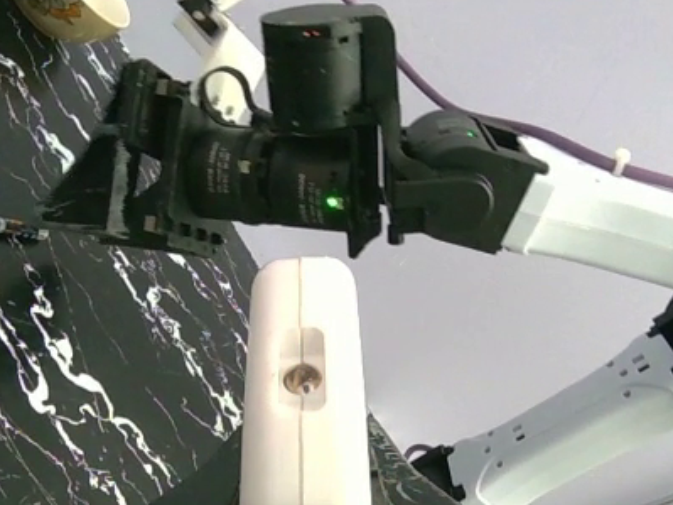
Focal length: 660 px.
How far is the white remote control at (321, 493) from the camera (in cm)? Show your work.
Real span ≈ 1.6 cm
Opposite edges: (240, 493), (370, 493)
Apparent span = 370 - 240 = 130 px
Distance = focal length × real span / apparent span = 660 × 1.6 / 130 = 8.1 cm
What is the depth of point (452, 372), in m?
0.86
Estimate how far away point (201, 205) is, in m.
0.40
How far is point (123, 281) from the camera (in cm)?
53.0
